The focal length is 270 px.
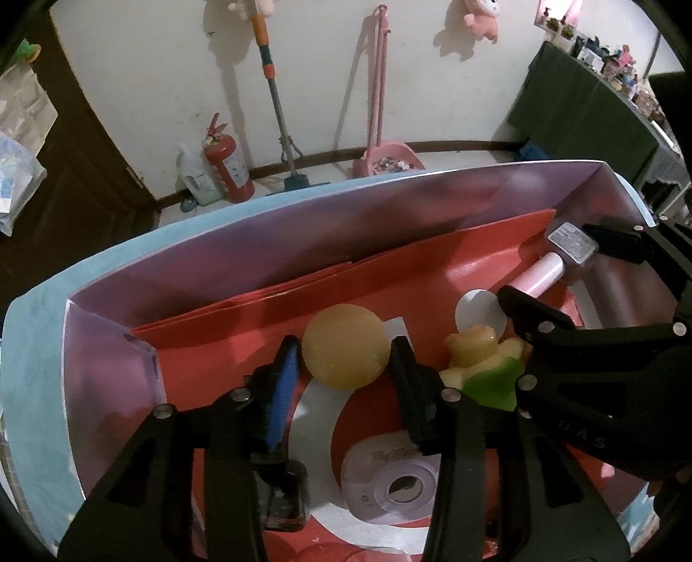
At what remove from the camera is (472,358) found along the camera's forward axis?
0.311 feet

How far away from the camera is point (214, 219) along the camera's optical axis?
0.537 ft

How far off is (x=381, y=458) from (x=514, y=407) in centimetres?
5.8

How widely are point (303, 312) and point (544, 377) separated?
4.23 inches

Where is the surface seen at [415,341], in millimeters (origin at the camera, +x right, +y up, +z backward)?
(35, -32, -126)

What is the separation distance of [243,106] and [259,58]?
20.3 cm

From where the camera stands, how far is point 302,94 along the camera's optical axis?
31.14 inches

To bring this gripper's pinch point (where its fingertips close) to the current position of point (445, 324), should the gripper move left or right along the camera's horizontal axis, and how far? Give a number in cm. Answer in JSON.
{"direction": "right", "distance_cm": 5.2}

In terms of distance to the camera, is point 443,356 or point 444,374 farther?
point 443,356

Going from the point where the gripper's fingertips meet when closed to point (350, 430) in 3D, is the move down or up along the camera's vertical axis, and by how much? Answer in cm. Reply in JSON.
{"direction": "down", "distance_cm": 3.7}

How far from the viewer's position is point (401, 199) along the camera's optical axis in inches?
3.64

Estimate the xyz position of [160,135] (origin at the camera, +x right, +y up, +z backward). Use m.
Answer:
(-0.704, 0.540, -0.742)

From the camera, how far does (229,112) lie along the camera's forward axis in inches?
30.46

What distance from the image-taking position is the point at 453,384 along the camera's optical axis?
9.4 centimetres

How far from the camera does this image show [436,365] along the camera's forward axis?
0.396 feet

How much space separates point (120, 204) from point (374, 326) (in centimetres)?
113.9

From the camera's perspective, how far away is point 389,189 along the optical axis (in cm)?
8.6

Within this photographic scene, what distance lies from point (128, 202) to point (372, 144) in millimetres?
1059

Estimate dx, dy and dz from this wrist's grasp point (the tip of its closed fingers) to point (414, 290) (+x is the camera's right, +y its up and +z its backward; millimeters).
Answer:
(37, 27, -3)

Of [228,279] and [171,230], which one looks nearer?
[228,279]

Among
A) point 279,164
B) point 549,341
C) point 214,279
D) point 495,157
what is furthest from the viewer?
point 495,157

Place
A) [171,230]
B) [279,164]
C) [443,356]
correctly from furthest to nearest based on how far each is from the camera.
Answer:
[279,164], [171,230], [443,356]

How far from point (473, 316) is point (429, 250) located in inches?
1.75

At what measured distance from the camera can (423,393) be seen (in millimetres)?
77

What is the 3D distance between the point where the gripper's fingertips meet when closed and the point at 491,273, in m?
0.091

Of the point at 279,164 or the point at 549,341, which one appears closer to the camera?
the point at 549,341

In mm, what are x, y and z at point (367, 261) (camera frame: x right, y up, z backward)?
(10, 6, -113)
